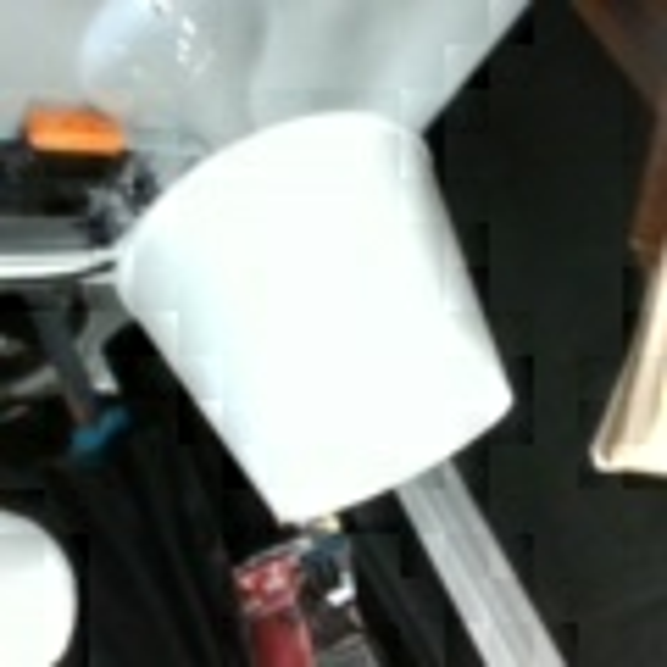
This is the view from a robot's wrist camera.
[request] In this picture, how far from the camera is the surface at (553, 225)?
[reply] 78.3 cm
[request] How far is the surface at (447, 308) from where the picture was taken?
[reply] 44.0 cm
[request] closer to camera: the surface at (147, 225) or the surface at (8, 302)?
[reply] The surface at (147, 225)
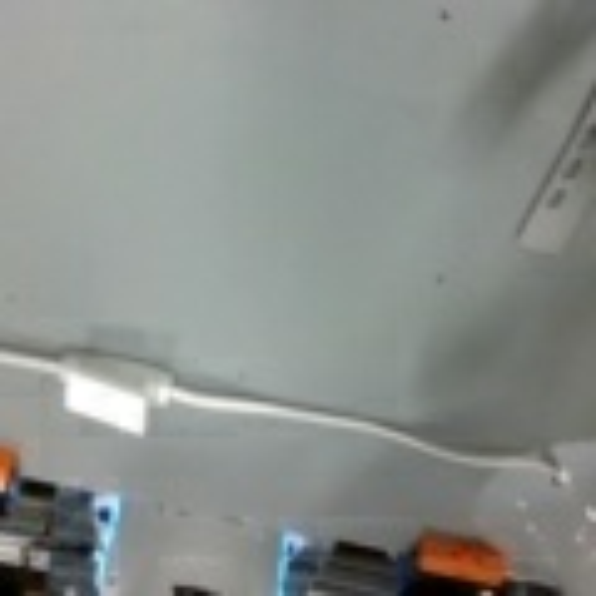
[request] In this picture, how far from the camera is the surface at (196, 504)?
[reply] 48.4 cm
[request] How far is the surface at (370, 394) from where the picture was taken?
[reply] 41.2 cm
[request] closer to camera: the surface at (225, 52) or the surface at (320, 255)?
[reply] The surface at (225, 52)
